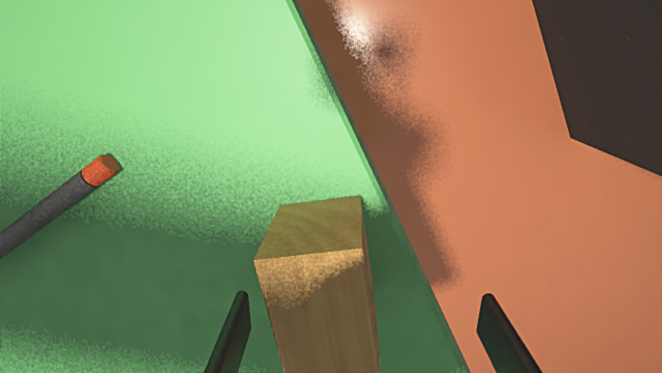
Farther one, the point at (461, 158) or the block seen at (320, 287)?
That would be the point at (461, 158).
depth of the pen seen at (57, 202)
Answer in cm.
Looks like 16.0 centimeters.
Nearer to camera: the point at (610, 361), or the point at (301, 165)?
It looks like the point at (301, 165) is nearer.
please estimate depth for the point at (89, 84)
Answer in cm.
That's 15.1 centimeters.
Compute the depth of the point at (345, 225) in camera coordinates. Answer in cm.
I'd estimate 13.5 centimeters.
How far off is the point at (220, 259) from whoever took this picture? Answer in cm.
17.7 centimeters.
Camera-to-point at (139, 68) range? Answer in cm.
Its depth is about 14.7 centimeters.
distance the block seen at (320, 287) and the pen seen at (57, 202)
Answer in cm.
That's roughly 12.4 centimeters.
